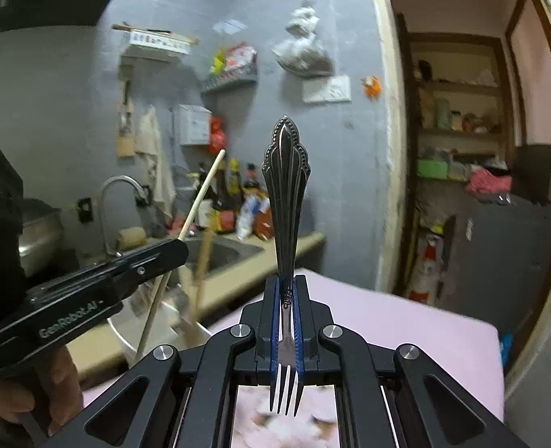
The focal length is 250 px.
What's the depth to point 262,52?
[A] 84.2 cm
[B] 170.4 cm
[A] 84.2 cm
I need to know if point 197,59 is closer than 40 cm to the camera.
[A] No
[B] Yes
[A] No
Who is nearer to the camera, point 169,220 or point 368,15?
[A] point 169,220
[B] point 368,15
[B] point 368,15
